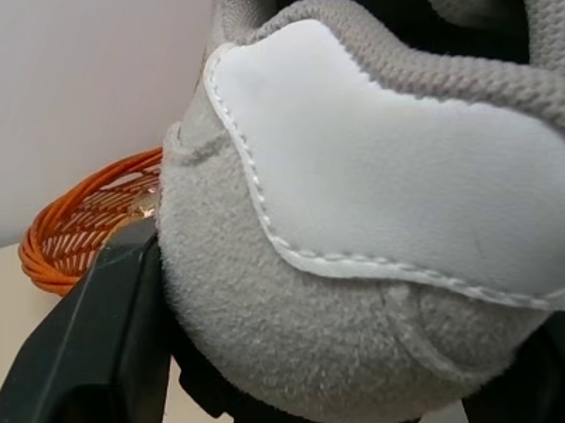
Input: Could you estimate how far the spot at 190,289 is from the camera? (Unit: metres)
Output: 0.074 metres
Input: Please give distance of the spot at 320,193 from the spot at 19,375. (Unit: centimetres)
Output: 4.1 centimetres
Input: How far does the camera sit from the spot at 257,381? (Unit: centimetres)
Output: 7.0 centimetres
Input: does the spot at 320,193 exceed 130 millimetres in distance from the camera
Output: no
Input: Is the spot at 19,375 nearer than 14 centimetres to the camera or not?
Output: yes
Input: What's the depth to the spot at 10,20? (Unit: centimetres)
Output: 53.9 centimetres
